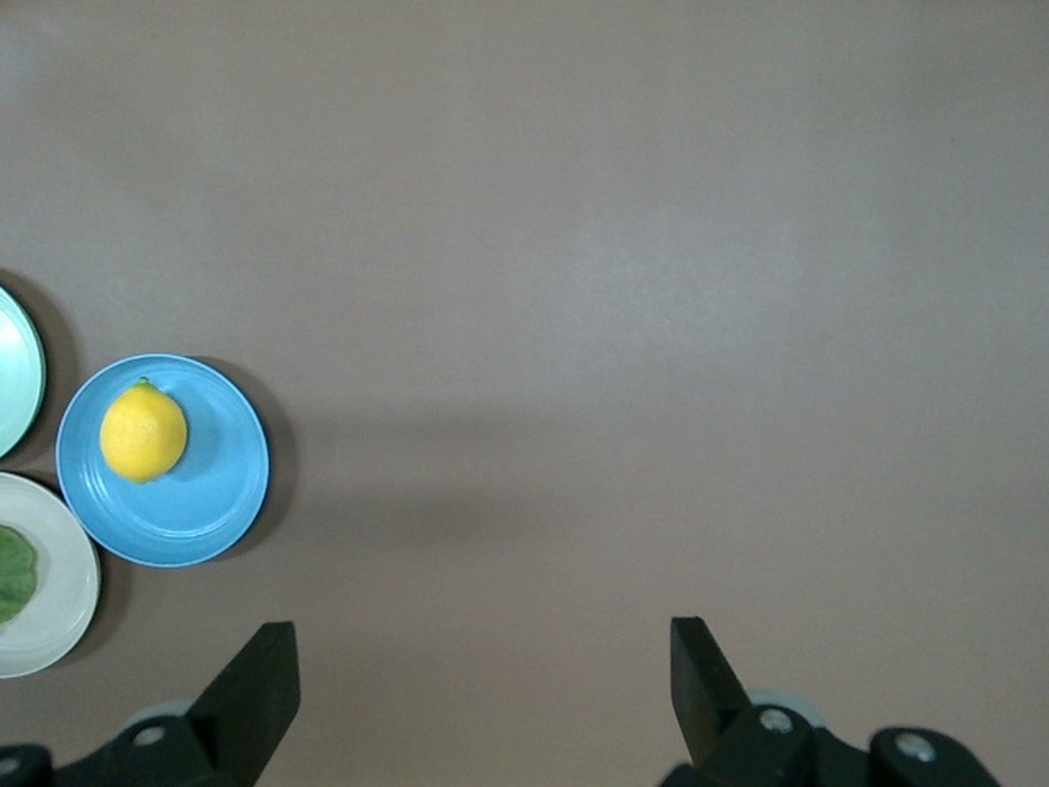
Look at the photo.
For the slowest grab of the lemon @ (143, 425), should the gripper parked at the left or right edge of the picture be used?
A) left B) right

B) right

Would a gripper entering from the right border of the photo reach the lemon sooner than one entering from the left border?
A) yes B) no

B) no

